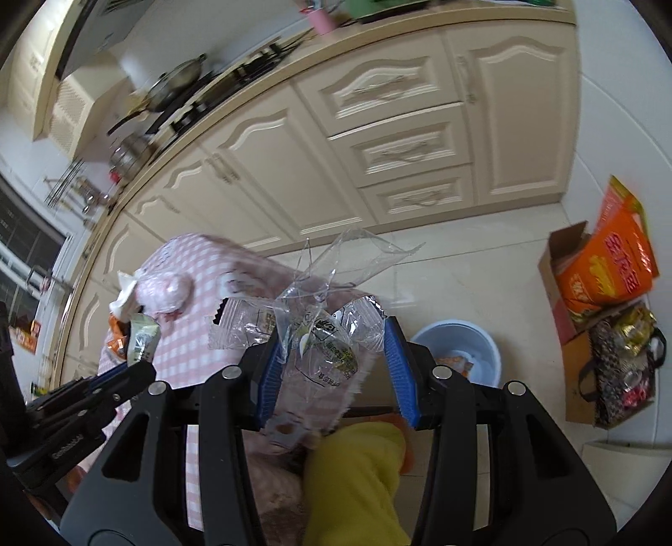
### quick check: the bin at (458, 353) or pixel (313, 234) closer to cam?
bin at (458, 353)

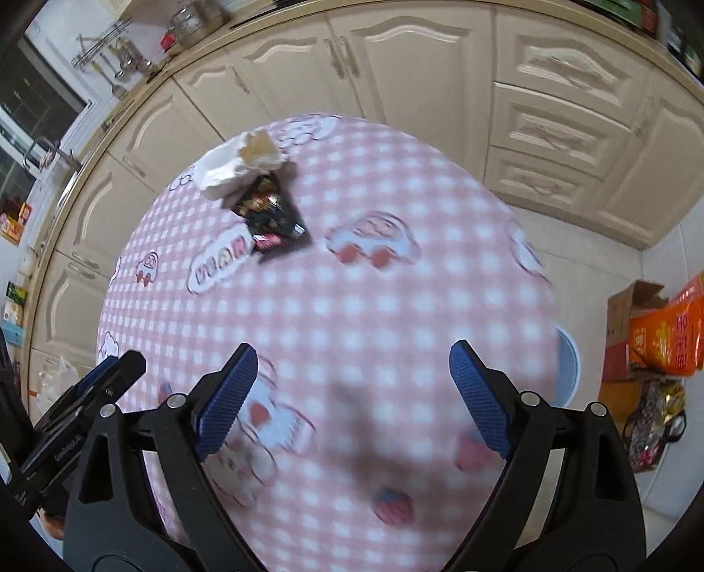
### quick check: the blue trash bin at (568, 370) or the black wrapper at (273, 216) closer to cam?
black wrapper

